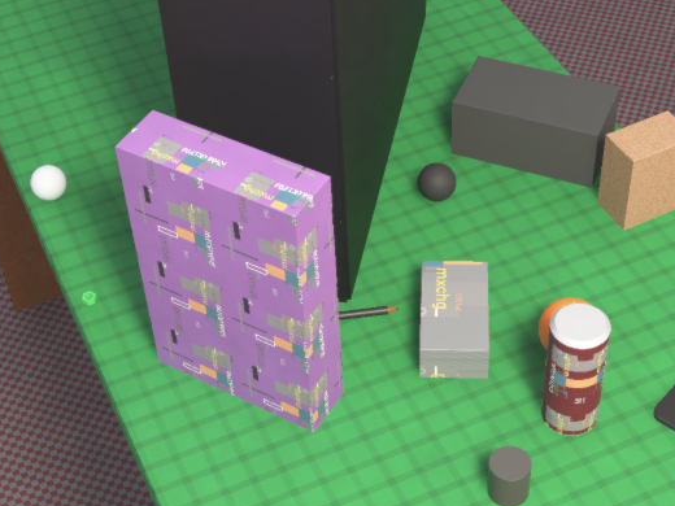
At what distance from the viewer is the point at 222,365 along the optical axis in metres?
1.349

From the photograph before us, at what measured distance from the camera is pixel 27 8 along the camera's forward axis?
1.847 metres

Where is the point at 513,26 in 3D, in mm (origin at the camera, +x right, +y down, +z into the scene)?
(220, -284, 1773)

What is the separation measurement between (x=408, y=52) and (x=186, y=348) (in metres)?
0.508

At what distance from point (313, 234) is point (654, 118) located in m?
0.485

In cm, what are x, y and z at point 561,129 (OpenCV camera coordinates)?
(24.1, -13.3, 152.0)

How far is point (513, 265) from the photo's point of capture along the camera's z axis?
58.42 inches

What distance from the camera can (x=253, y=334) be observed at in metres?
1.283

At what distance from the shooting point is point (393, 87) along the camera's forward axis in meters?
1.590

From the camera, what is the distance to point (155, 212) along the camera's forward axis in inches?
48.79

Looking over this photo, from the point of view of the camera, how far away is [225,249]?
1219mm

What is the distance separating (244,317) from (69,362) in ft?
4.395

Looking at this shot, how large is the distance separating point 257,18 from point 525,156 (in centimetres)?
45.7

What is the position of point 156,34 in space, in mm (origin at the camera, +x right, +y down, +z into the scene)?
(-231, -279, 1795)

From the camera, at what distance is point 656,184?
4.874 ft

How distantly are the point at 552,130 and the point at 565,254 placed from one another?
139 millimetres

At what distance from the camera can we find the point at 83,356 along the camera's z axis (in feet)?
8.374
